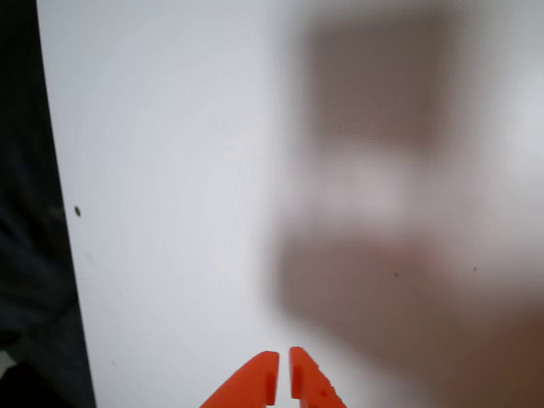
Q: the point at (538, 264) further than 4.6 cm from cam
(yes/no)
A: yes
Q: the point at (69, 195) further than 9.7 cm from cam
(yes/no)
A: yes
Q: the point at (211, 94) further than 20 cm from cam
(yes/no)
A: no
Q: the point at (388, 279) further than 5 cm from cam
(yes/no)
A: yes
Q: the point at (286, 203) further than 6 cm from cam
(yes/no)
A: yes
